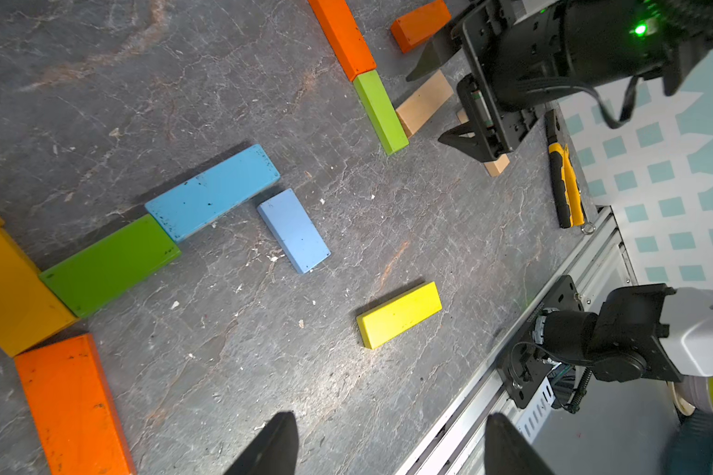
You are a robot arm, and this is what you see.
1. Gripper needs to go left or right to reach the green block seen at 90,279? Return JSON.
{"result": "left"}
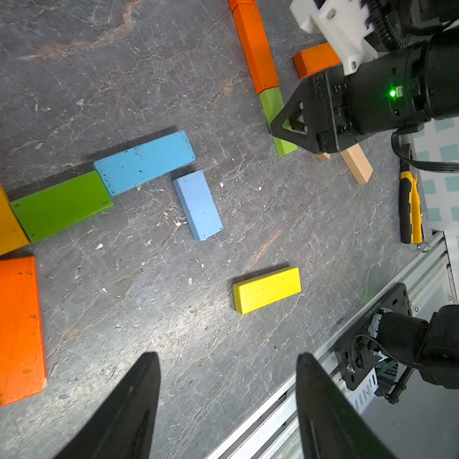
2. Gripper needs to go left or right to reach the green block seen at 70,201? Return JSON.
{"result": "left"}
